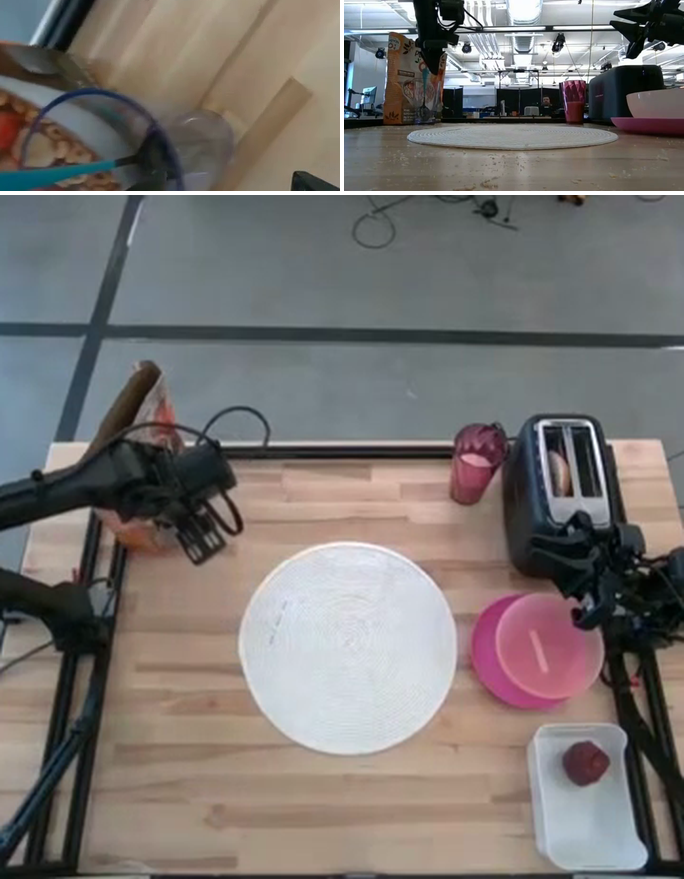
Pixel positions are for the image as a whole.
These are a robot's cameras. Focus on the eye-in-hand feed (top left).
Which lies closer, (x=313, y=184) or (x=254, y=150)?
(x=313, y=184)

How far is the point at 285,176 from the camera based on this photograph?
0.819 feet

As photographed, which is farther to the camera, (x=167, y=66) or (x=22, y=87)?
(x=167, y=66)

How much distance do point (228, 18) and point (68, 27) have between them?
0.15 metres

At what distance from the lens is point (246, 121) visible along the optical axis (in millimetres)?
262

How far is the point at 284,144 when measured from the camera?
250 millimetres

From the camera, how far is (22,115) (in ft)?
0.73

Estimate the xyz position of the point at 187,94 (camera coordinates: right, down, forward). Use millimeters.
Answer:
(15, 0, 283)

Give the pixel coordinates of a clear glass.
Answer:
(193, 150)

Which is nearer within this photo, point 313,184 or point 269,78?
point 313,184

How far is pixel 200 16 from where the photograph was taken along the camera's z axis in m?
0.28

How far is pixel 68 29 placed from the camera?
0.32 metres

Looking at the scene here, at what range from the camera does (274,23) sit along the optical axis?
0.831 ft

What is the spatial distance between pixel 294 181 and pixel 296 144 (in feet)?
0.52

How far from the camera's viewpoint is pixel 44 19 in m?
0.33

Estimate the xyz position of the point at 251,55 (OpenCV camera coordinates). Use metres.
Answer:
(0.066, -0.033, 0.261)

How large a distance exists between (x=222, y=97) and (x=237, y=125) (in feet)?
0.09

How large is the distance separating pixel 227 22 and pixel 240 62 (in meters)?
0.04
